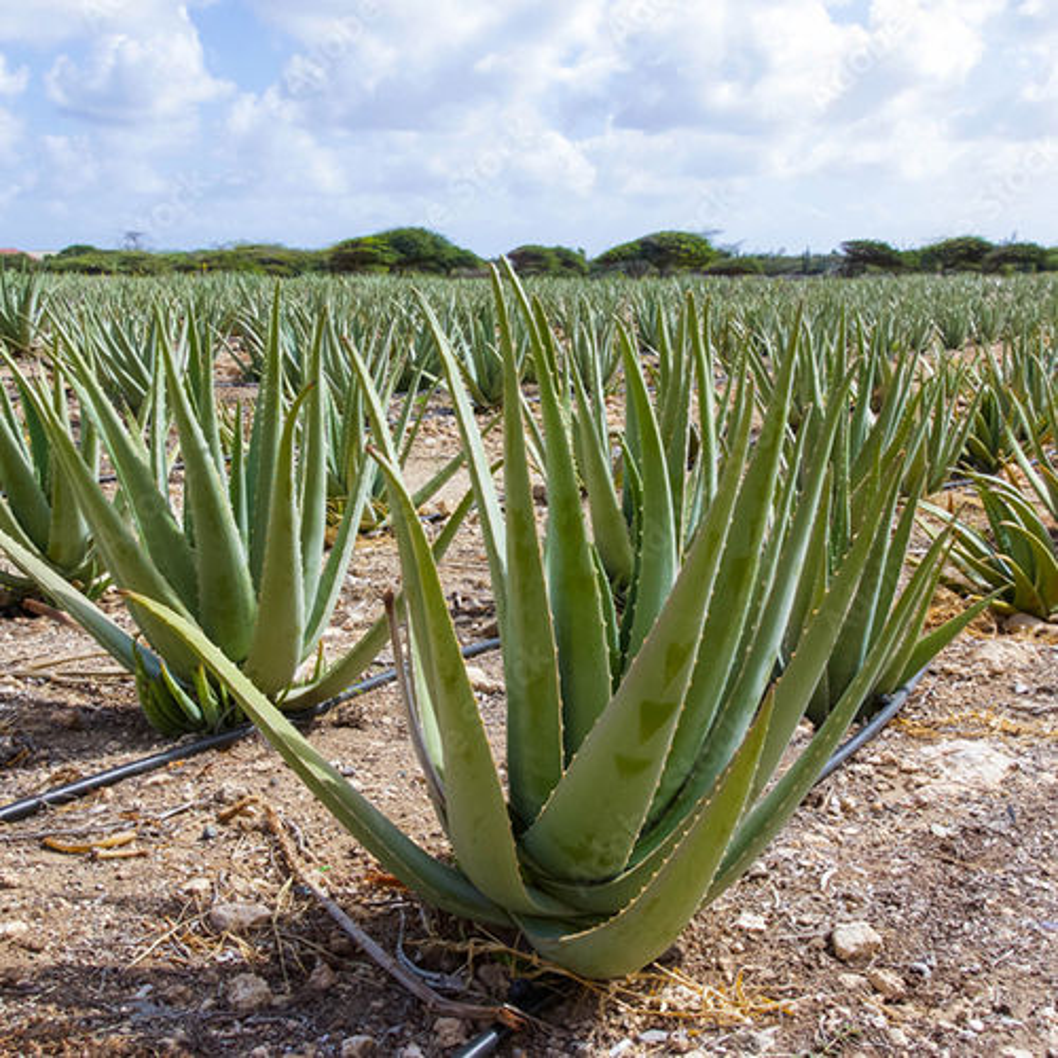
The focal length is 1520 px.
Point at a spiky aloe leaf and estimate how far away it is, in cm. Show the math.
Position in the image: (339, 788)
Edges: (140, 597), (504, 923)
Apparent size = √((504 − 140)² + (923 − 597)²) = 489 px
Real size ≈ 40.9 cm
Distance from the camera = focal length × real size / apparent size = 1520 × 40.9 / 489 = 127.1 cm
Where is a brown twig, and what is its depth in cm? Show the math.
Position in the image: (379, 951)
Edges: (263, 807), (519, 1027)
Apparent size = √((519 − 263)² + (1027 − 807)²) = 338 px
Real size ≈ 28.5 cm
Distance from the camera = focal length × real size / apparent size = 1520 × 28.5 / 338 = 128.2 cm
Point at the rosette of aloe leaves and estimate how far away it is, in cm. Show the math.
Position in the image: (597, 697)
Edges: (464, 913), (794, 335)
Apparent size = √((794 − 464)² + (913 − 335)²) = 666 px
Real size ≈ 53.4 cm
Distance from the camera = focal length × real size / apparent size = 1520 × 53.4 / 666 = 121.9 cm
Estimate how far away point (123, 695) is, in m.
1.919
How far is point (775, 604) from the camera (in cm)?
126.6
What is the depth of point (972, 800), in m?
1.629
